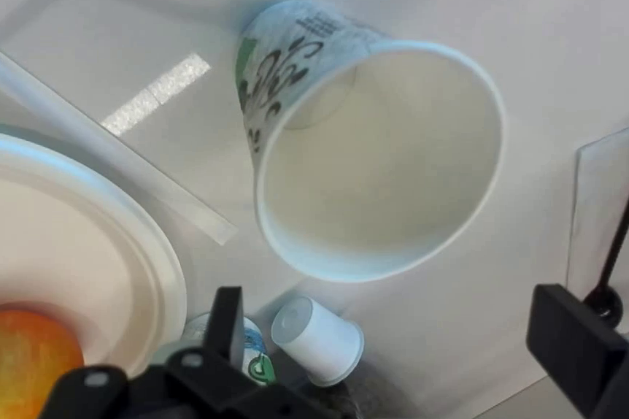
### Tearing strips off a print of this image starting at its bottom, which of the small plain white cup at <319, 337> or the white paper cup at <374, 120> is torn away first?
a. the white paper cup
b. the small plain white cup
b

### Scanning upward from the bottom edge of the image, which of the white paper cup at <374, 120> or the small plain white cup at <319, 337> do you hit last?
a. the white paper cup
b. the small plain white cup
a

